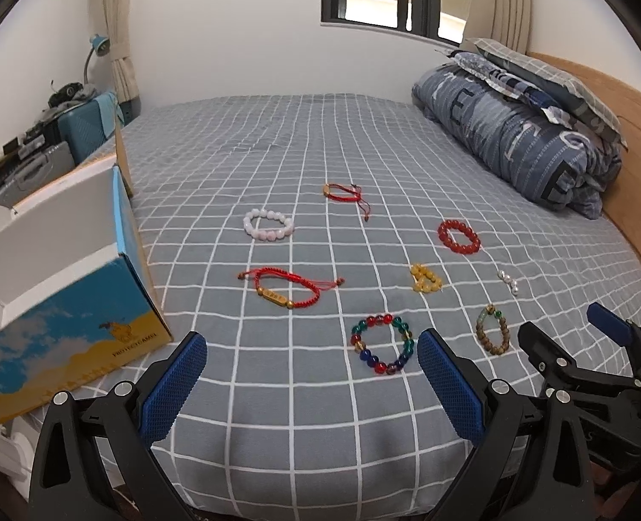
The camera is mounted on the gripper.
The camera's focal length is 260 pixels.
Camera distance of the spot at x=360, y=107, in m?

0.966 m, roughly.

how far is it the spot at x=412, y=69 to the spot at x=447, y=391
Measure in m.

Around 1.374 m.

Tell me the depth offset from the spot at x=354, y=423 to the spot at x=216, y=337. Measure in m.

Depth difference is 0.056 m.

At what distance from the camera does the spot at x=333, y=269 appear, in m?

The camera is 0.304 m from the spot at x=333, y=269.

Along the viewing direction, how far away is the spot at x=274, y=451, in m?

Its depth is about 0.154 m.

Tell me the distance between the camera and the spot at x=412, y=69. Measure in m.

0.960 m or so.

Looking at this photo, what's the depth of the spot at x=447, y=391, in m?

The spot at x=447, y=391 sits about 0.079 m away.

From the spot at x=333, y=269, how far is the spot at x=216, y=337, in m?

It comes to 0.150 m.

